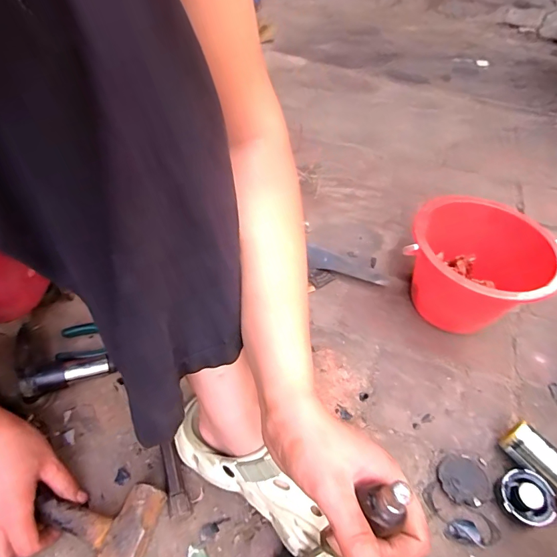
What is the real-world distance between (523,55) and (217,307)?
54.06 inches

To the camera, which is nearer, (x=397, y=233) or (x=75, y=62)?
(x=75, y=62)

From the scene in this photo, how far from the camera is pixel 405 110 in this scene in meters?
1.02

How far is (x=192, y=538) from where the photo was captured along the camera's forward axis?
0.40 meters

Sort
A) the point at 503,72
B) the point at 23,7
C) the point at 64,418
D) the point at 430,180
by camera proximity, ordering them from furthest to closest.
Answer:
the point at 503,72 → the point at 430,180 → the point at 64,418 → the point at 23,7

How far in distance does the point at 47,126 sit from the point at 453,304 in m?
0.47

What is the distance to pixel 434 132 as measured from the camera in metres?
0.96

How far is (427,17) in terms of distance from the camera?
1288 millimetres

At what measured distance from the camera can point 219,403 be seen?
1.173 ft

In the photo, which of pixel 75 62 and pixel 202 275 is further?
pixel 202 275

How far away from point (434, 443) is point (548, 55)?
1.25 metres

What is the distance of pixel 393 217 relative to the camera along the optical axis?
73.7cm

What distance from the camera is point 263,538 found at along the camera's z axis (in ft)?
1.32

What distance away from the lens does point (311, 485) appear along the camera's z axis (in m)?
0.24

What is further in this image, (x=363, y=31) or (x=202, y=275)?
(x=363, y=31)

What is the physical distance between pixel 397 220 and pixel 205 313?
21.04 inches

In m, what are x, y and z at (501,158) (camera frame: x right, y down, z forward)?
(0.494, -0.266, 0.891)

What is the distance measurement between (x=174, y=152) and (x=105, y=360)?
37.0cm

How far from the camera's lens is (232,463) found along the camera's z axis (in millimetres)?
378

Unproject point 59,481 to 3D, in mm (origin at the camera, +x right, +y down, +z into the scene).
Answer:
(-222, 205, 397)

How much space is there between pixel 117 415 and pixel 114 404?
0.01 m

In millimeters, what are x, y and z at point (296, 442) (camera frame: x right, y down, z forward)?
(12, 106, 255)

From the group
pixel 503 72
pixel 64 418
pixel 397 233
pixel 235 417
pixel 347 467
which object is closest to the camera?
pixel 347 467
